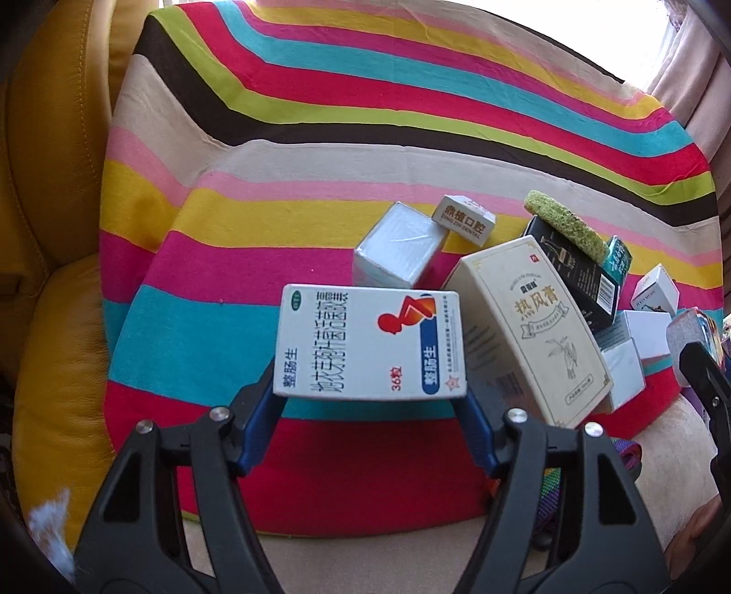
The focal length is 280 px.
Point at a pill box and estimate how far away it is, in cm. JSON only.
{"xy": [373, 343], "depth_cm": 9.3}
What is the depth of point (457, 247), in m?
0.18
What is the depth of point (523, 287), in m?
0.12
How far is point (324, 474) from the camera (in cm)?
11.5
